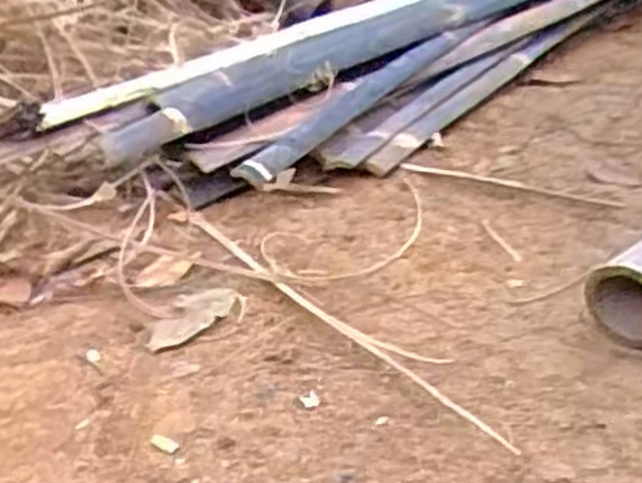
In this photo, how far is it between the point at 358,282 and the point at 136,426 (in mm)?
300

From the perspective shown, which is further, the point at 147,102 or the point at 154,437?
the point at 147,102

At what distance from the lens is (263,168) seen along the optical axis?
1103 millimetres

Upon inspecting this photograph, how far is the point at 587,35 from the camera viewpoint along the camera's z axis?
1.485 metres

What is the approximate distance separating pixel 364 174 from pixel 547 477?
59.0 cm

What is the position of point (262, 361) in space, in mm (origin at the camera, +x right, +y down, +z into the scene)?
(-60, 124, 858)

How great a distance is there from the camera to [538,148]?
3.844 feet

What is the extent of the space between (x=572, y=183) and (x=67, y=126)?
697 mm

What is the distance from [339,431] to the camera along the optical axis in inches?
29.83

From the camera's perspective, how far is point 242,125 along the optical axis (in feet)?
3.883

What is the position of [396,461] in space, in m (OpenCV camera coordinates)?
(0.067, 0.194, 0.722)

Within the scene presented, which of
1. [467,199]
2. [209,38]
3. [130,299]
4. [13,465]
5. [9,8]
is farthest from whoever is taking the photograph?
[209,38]

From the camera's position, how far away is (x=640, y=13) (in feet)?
5.059

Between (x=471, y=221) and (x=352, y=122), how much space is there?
0.272 m

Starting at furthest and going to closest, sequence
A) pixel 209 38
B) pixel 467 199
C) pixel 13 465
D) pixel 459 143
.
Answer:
1. pixel 209 38
2. pixel 459 143
3. pixel 467 199
4. pixel 13 465

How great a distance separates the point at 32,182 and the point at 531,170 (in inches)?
27.47

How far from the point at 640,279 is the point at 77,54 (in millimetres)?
1003

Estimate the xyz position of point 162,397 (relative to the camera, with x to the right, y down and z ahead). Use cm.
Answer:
(-15.6, 15.4, 82.8)

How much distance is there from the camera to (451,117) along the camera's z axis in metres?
1.274

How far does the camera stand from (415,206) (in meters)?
1.086

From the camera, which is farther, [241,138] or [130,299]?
[241,138]

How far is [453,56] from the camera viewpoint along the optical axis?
4.422 feet
